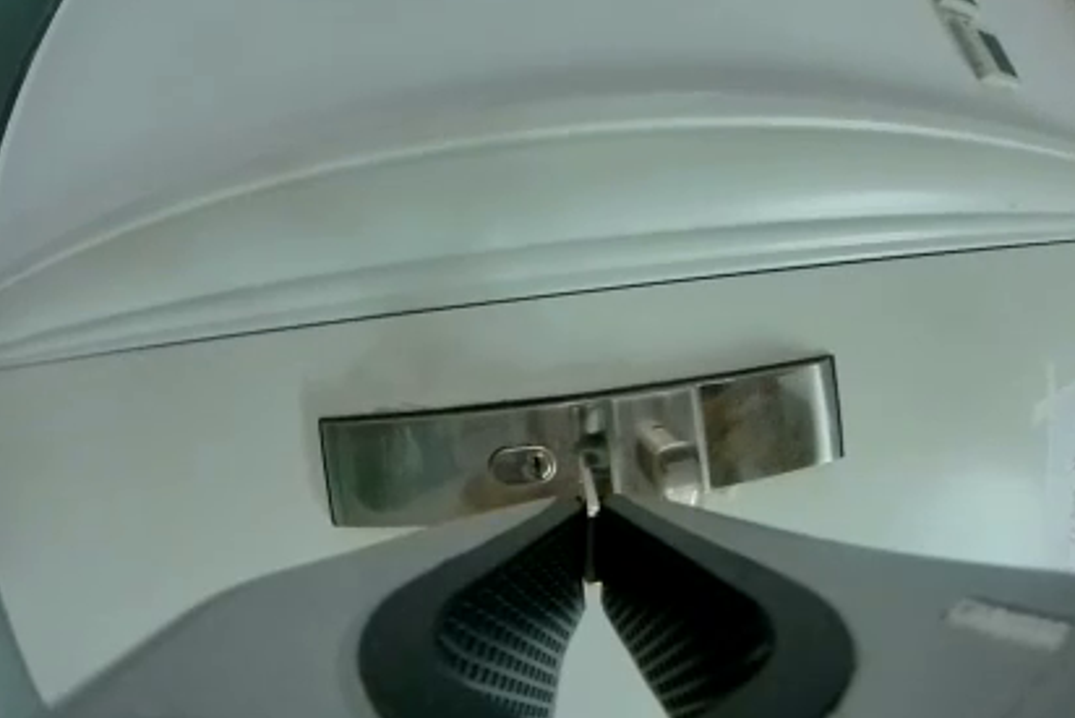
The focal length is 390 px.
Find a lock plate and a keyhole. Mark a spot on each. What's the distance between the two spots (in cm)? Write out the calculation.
Lock plate: at (752, 424), depth ≈ 21.9 cm
Keyhole: at (523, 466), depth ≈ 21.3 cm
Offset in the image plane ≈ 13.7 cm
Depth offset = 21.9 - 21.3 = 0.6 cm
Total distance = sqrt(offset in the image plane^2 + depth offset^2) = sqrt(13.7^2 + 0.6^2) = 13.7 cm
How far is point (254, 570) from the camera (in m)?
0.20
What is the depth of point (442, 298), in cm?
22.7
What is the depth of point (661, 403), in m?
0.22
